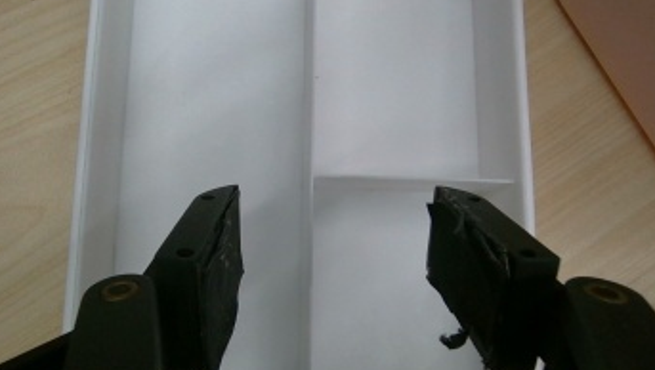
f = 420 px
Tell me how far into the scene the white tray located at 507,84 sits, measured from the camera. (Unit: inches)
6.8 in.

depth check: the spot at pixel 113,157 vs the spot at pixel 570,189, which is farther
The spot at pixel 570,189.

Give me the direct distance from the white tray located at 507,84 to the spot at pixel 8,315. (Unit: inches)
8.5 in.

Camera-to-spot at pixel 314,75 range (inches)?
6.7 in.

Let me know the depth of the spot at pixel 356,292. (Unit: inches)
6.6 in.

